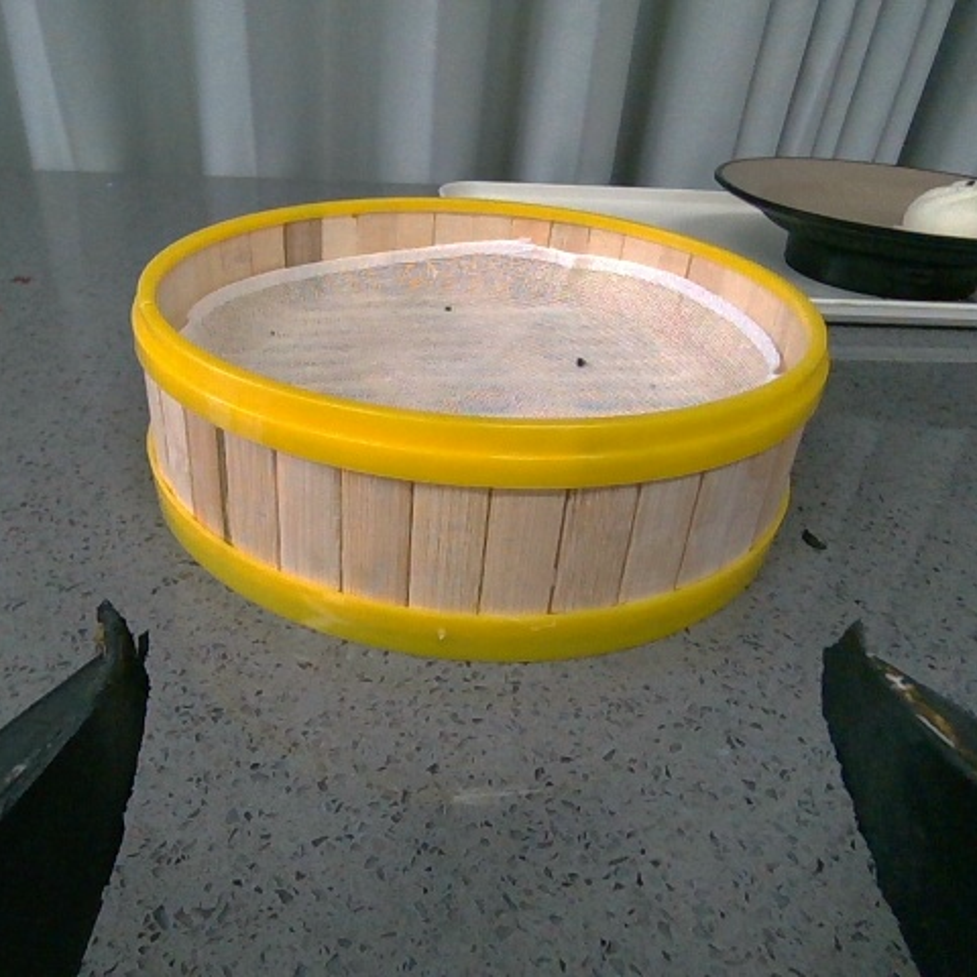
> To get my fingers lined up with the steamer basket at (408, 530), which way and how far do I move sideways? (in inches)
left: 0.3 inches
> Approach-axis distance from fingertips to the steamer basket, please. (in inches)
3.4 inches
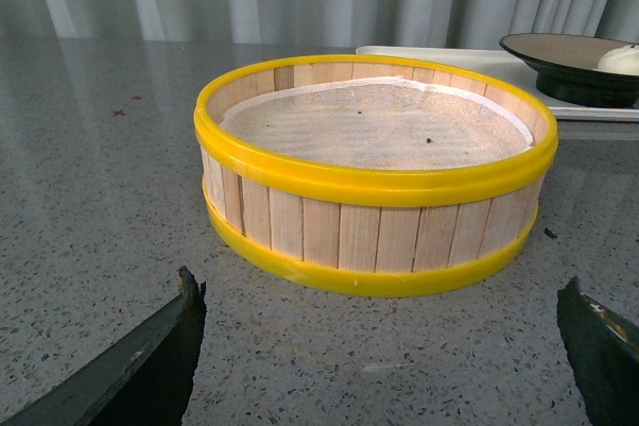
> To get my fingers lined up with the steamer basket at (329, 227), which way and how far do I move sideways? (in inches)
left: 0.5 inches
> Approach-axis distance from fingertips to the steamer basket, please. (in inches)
3.4 inches
